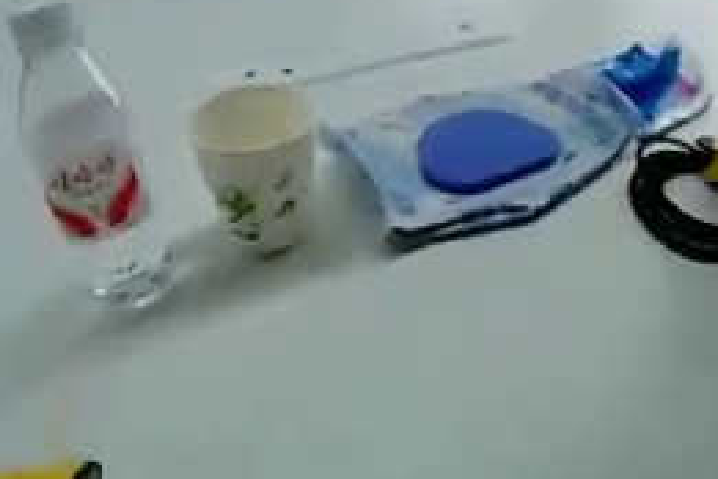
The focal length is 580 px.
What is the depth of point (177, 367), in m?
0.276
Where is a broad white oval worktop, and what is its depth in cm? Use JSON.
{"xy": [381, 367], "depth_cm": 28.3}
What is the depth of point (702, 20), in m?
0.669
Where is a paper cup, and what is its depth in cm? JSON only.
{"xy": [254, 161], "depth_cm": 28.3}
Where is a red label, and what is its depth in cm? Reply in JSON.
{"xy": [94, 202], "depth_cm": 24.1}
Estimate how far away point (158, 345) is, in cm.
28.4
